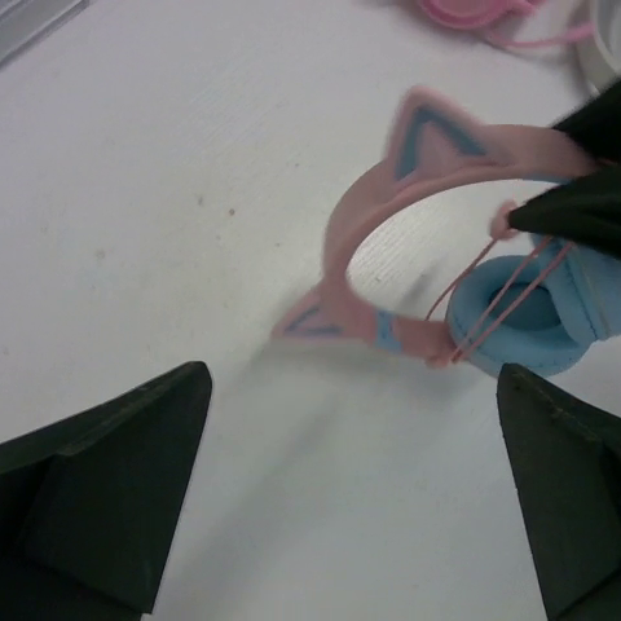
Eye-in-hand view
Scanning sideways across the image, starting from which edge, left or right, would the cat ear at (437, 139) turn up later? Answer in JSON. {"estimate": "left"}
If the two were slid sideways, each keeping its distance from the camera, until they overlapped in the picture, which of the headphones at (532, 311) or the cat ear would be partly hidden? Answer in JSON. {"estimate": "the headphones"}
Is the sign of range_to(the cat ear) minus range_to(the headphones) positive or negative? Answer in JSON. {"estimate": "negative"}
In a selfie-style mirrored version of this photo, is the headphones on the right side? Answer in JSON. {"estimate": "no"}
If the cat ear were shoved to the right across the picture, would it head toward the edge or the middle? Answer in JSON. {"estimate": "the edge"}
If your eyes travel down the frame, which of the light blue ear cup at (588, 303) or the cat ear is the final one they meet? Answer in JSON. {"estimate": "the light blue ear cup"}
